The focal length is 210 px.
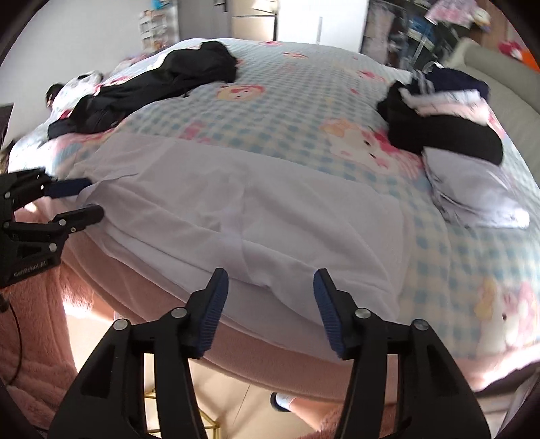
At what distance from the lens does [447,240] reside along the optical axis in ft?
0.564

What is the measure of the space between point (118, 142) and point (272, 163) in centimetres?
22.8

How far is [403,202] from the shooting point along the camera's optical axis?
20.7cm

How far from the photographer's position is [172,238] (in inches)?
6.15

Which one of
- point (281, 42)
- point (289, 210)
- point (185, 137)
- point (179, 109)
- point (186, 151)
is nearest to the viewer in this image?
point (289, 210)

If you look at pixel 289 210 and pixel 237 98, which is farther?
pixel 237 98

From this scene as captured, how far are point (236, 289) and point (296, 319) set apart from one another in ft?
0.169

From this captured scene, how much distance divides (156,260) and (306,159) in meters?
0.204

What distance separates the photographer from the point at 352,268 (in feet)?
0.439

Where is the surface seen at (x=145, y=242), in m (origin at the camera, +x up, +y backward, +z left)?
(-0.020, -0.155, 0.106)

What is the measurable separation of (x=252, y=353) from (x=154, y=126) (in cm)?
35.8

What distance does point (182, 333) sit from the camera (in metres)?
0.063

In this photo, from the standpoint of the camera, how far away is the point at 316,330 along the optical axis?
0.139m

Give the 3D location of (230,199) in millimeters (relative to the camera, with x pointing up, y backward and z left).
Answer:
(18, -181, 34)

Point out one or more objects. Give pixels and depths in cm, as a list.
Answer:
- pale white garment (236, 203): 17.8 cm
- checked cartoon bedcover (287, 101): 37.0 cm
- crumpled black garment (152, 84): 39.6 cm

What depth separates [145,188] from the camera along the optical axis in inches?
6.93

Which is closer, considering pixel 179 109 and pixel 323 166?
pixel 323 166

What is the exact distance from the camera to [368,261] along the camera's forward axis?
13.4cm
